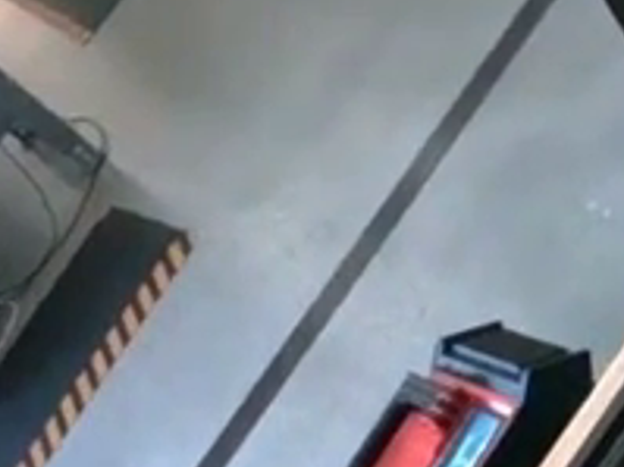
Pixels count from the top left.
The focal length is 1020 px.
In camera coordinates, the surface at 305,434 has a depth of 188.6 cm.
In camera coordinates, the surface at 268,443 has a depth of 193.9 cm.
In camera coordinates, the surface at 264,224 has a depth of 241.1 cm.
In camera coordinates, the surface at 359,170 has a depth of 228.7 cm.
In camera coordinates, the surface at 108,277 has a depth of 276.9 cm.
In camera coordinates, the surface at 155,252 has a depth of 267.7 cm.
